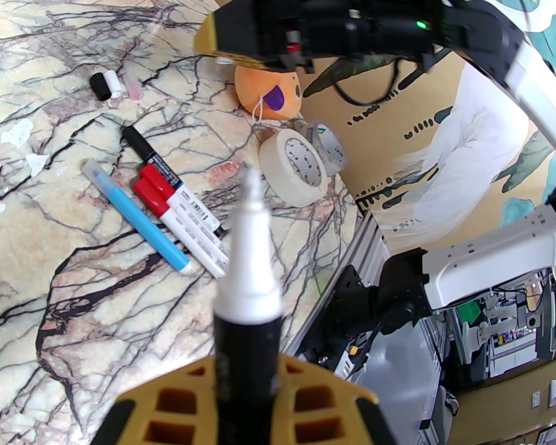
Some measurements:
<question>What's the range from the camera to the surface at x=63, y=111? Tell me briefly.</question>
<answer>The distance between the lens and the surface at x=63, y=111 is 227 mm.</answer>
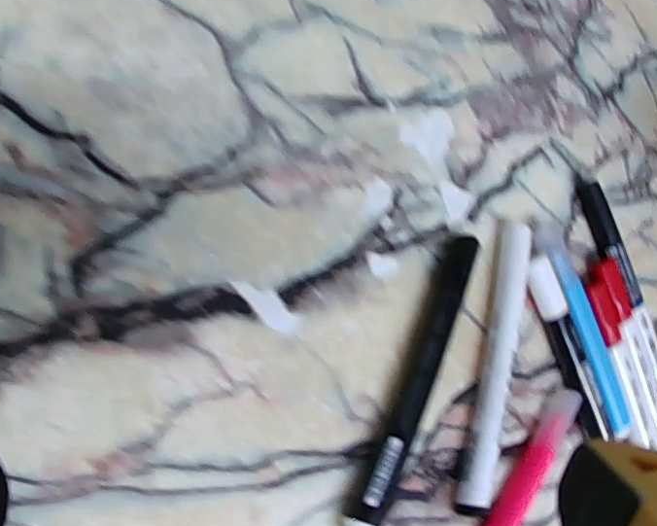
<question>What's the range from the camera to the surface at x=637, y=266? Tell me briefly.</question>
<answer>The distance between the lens and the surface at x=637, y=266 is 381 mm.</answer>
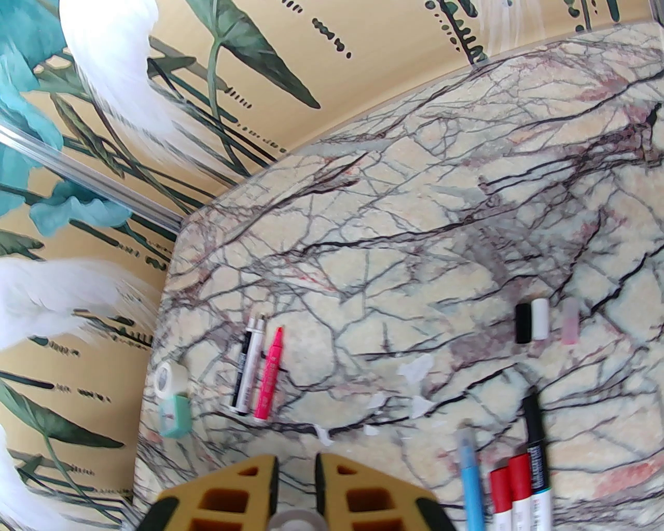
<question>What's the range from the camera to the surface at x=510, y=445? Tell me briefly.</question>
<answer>The distance between the lens and the surface at x=510, y=445 is 207 mm.</answer>
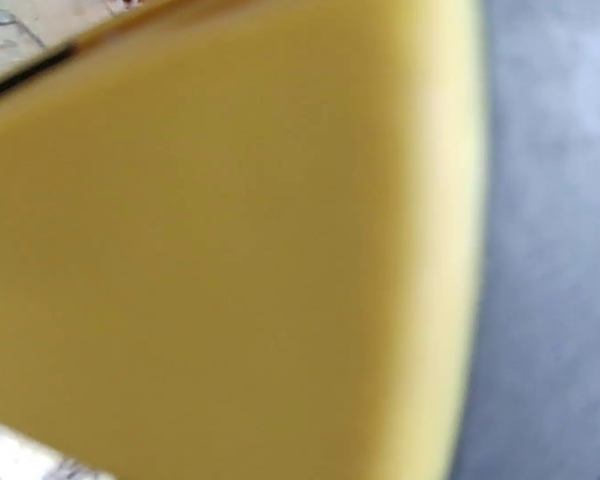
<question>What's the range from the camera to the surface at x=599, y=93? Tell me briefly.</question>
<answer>The distance between the lens and the surface at x=599, y=93 is 29 mm.</answer>
